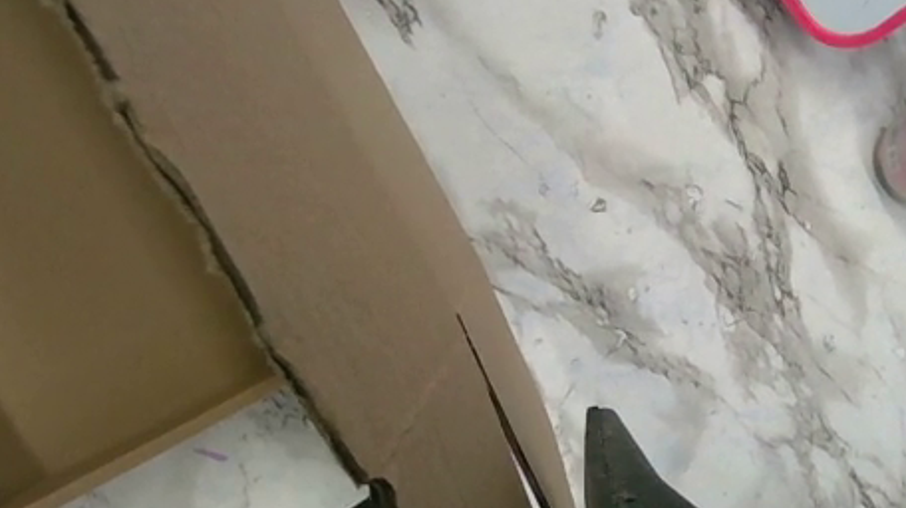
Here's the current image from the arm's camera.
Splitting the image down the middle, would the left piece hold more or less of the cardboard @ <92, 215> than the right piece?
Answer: more
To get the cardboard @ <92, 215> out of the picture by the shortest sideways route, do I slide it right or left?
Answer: left
